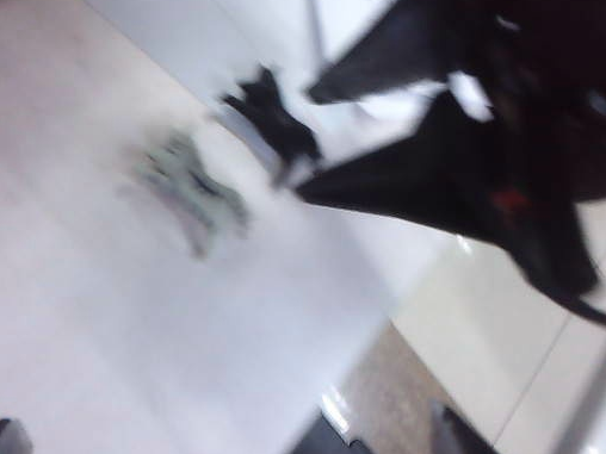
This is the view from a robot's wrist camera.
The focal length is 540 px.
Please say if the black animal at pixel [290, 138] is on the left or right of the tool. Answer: Right.
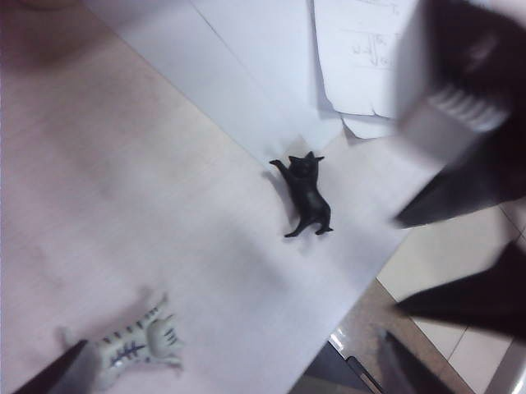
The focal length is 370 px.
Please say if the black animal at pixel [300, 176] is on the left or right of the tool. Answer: Right.
